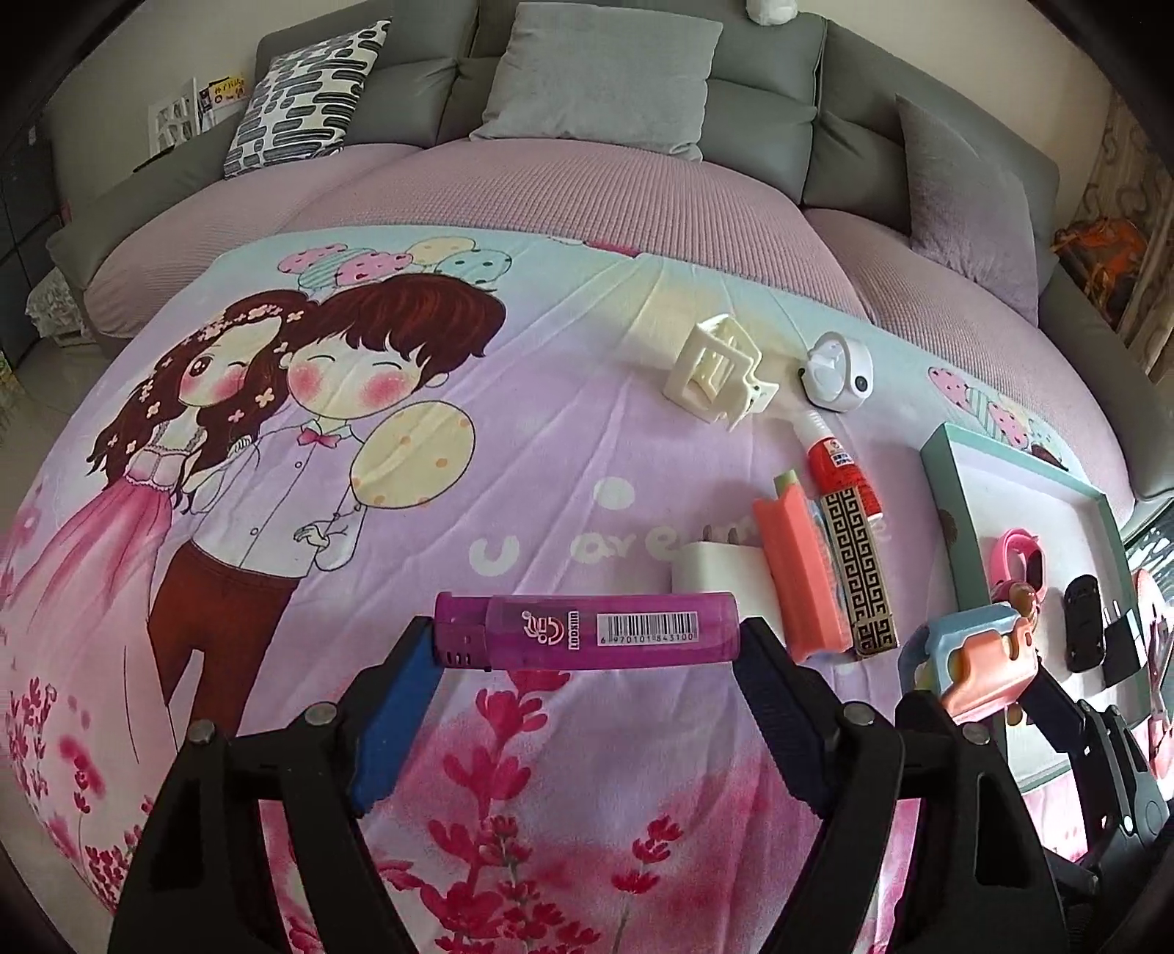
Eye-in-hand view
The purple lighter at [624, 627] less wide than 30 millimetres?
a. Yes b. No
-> a. Yes
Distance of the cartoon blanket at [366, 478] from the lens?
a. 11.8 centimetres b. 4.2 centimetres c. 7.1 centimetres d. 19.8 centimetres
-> d. 19.8 centimetres
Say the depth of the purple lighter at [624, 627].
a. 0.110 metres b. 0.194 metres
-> a. 0.110 metres
